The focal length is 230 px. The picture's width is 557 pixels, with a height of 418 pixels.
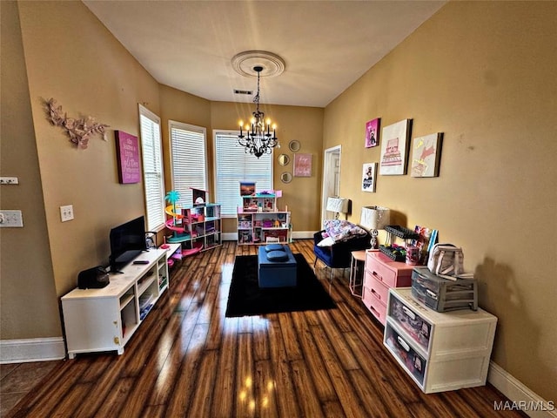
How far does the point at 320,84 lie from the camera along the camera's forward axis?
12.5 feet

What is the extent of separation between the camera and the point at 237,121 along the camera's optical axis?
4891mm

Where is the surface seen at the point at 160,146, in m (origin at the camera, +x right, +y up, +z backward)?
(-2.07, 1.09, -3.98)

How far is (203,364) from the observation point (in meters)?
1.83

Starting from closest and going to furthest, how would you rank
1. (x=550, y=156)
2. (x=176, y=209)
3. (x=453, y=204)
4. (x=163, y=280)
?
(x=550, y=156), (x=453, y=204), (x=163, y=280), (x=176, y=209)

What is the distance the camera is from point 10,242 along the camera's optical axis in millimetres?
1701

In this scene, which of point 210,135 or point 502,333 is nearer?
point 502,333

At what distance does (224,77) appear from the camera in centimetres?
353

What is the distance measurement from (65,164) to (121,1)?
1533 mm

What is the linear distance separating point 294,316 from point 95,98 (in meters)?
2.99

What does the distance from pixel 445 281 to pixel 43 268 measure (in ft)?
9.91

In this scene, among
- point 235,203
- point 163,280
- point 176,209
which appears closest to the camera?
point 163,280

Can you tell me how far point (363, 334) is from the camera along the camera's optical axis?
2.21 metres

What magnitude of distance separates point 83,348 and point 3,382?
45 centimetres

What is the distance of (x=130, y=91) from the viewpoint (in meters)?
2.95

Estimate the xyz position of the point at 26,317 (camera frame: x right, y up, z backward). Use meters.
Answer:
(-1.99, -0.86, -1.79)

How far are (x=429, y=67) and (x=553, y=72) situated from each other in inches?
41.8

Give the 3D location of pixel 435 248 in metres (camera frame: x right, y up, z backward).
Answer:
(1.23, -0.31, -1.78)

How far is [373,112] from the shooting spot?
320cm

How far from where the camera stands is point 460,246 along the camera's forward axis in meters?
1.90

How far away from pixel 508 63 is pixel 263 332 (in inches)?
112

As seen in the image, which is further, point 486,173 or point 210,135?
point 210,135

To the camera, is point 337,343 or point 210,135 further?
point 210,135
